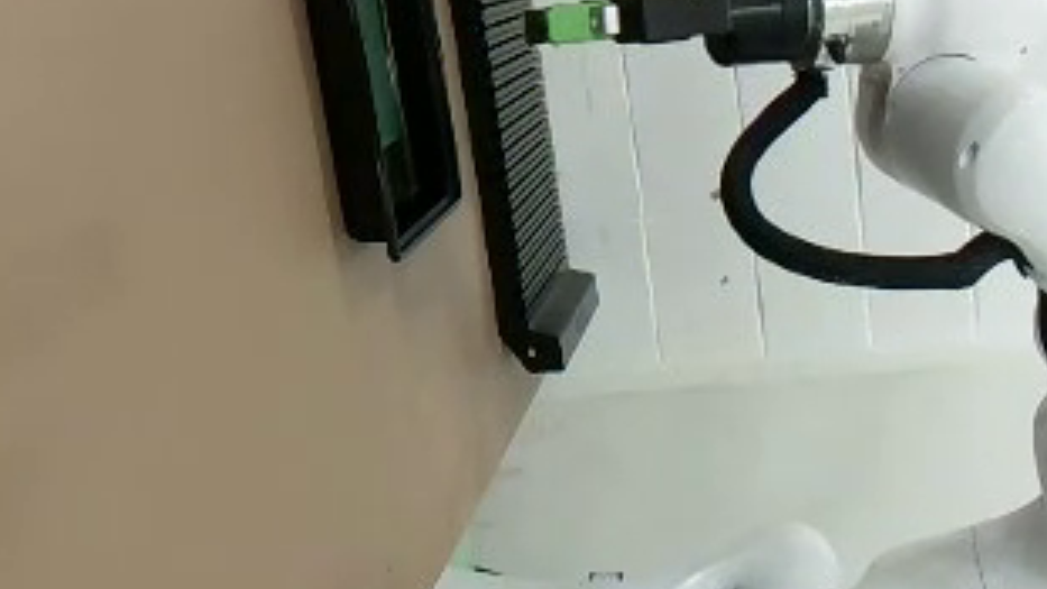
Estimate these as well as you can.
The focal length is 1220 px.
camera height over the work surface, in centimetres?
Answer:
24.1 centimetres
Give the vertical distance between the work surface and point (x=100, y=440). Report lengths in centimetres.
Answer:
0.0 centimetres
